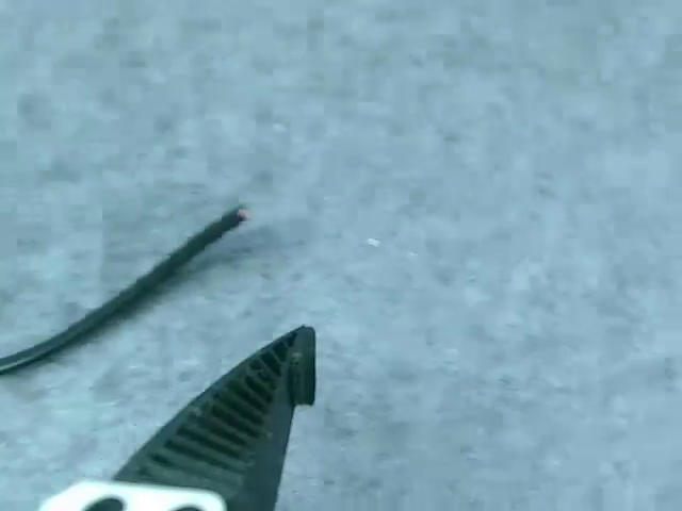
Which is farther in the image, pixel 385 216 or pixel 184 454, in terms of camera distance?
pixel 385 216

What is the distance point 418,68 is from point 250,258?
2.63 inches

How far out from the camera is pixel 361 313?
0.138m

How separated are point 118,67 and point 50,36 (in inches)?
0.67

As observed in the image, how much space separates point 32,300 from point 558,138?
150 millimetres

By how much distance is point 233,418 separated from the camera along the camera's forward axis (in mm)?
94

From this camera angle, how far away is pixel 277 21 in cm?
11.8

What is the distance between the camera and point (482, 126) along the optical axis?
0.128 meters

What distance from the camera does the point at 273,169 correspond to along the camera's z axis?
4.98 inches

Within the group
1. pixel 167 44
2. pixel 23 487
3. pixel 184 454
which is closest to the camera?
pixel 184 454

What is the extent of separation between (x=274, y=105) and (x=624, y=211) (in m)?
0.102

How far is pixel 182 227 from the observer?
0.129 metres

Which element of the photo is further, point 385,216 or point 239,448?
point 385,216

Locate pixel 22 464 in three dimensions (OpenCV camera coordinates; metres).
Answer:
(-0.100, 0.063, 0.144)

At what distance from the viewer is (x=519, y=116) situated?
12.8cm

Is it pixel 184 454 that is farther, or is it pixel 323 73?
pixel 323 73

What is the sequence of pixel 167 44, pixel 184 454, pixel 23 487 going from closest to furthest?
pixel 184 454, pixel 167 44, pixel 23 487

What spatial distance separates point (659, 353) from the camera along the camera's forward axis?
149 millimetres

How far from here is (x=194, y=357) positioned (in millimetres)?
139

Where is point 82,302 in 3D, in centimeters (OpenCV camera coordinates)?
(-7.5, 1.3, 13.3)

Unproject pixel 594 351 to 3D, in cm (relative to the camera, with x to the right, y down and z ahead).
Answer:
(7.3, 2.9, 14.7)

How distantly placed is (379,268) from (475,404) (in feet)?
0.176

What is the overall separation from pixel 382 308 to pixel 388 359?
0.054ft
